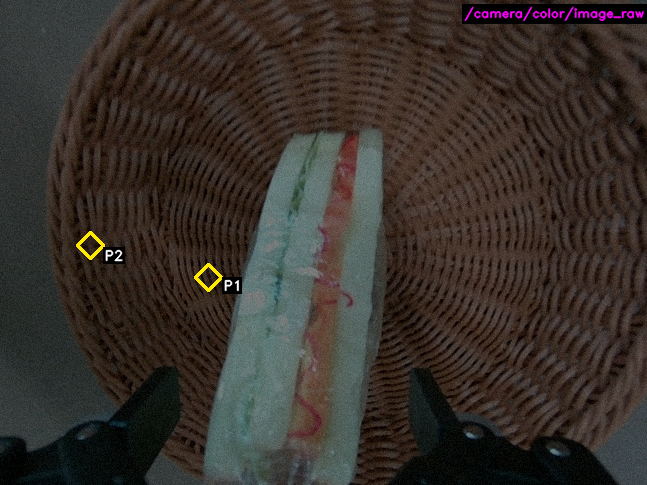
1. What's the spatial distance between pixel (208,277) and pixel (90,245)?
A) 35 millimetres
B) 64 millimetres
B
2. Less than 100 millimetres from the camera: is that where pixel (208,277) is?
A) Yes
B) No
B
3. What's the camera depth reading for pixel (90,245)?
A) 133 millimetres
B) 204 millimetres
B
